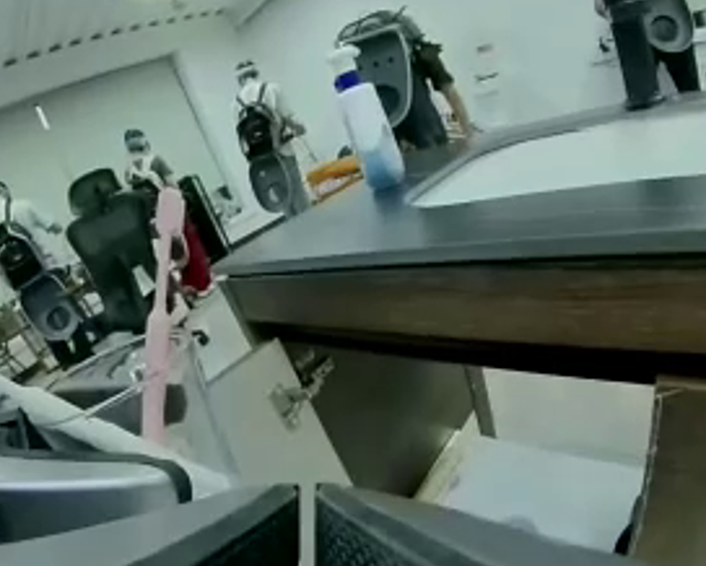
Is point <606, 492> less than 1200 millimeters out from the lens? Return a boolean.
true
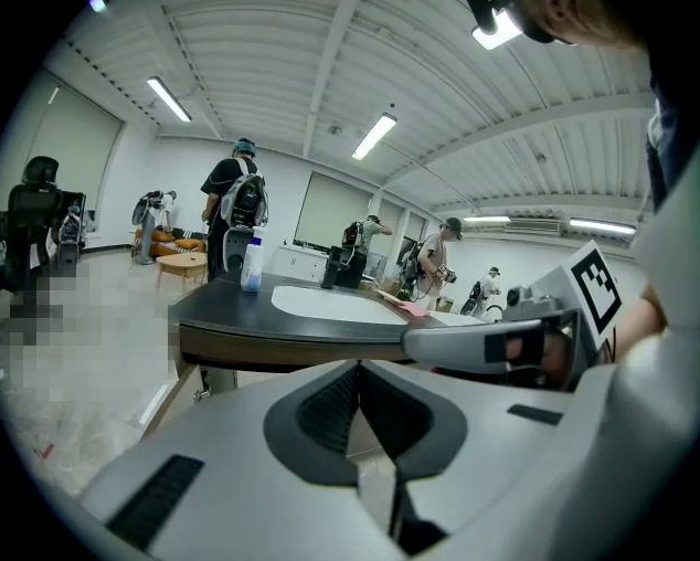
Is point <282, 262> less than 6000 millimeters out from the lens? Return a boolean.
true
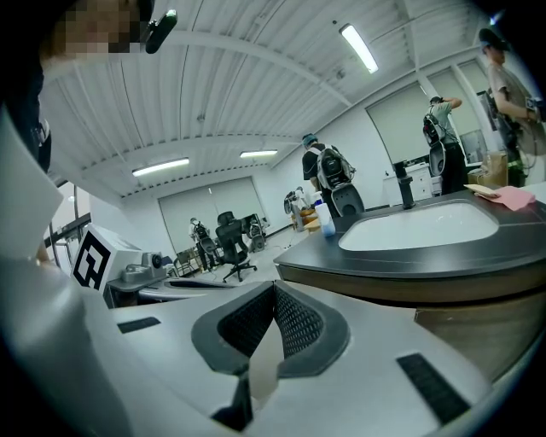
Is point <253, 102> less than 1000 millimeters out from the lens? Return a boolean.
false
